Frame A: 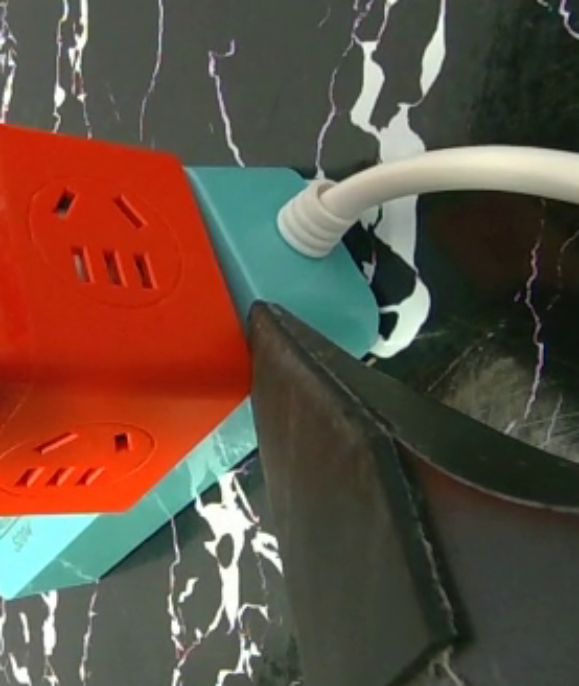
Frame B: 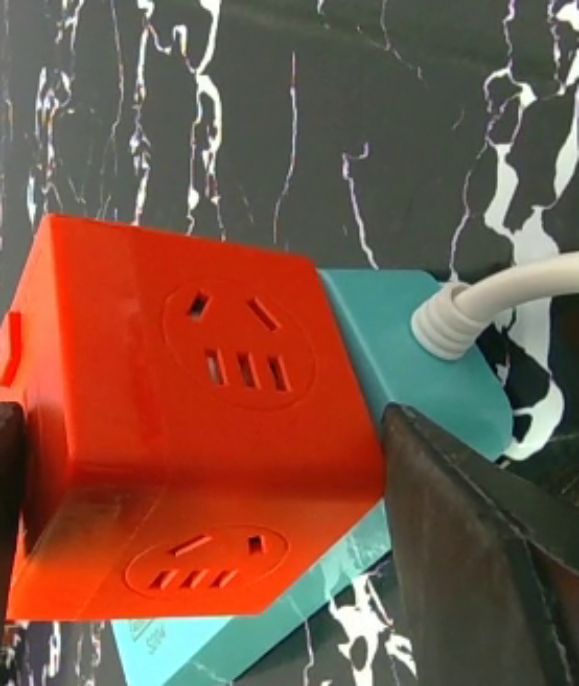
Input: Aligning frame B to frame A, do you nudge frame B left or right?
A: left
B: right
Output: A
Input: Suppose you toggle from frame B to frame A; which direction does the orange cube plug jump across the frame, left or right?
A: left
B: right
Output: A
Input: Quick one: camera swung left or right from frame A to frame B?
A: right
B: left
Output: B
